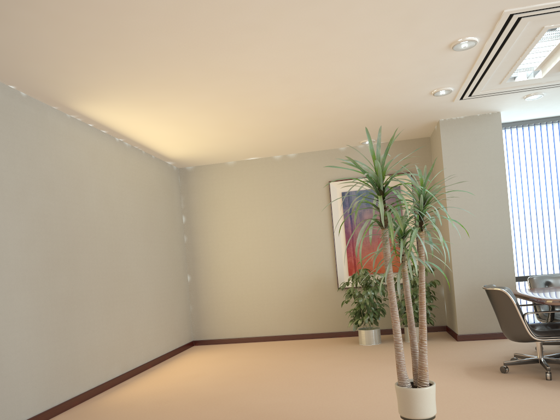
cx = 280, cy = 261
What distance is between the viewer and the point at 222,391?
492 cm

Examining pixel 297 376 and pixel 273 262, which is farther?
pixel 273 262

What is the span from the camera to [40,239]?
4.56 metres

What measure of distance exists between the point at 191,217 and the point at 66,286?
3.52m

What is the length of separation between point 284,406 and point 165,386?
5.75ft

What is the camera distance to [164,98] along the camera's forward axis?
495cm

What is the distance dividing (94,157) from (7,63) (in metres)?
1.78

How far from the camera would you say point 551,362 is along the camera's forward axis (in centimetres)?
462

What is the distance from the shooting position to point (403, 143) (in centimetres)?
760

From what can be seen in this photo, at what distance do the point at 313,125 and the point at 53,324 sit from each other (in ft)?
13.0

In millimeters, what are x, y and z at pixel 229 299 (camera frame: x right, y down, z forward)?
(-851, 641, 8110)

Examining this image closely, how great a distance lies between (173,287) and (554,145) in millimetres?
6123

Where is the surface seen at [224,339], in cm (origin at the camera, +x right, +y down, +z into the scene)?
(-93, 132, 811)

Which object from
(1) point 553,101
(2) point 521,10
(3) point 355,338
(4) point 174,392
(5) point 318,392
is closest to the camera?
(2) point 521,10

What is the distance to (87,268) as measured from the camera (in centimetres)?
530

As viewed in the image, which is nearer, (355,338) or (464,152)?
(464,152)

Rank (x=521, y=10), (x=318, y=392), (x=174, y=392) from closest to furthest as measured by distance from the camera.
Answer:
(x=521, y=10), (x=318, y=392), (x=174, y=392)

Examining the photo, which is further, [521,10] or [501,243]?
[501,243]

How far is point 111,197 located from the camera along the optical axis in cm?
593

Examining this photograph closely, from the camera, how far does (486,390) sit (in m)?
4.20

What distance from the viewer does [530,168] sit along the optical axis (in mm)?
7125

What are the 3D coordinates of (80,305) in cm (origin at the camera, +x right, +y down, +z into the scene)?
(-211, 47, 511)

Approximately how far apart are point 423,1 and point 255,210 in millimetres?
4886
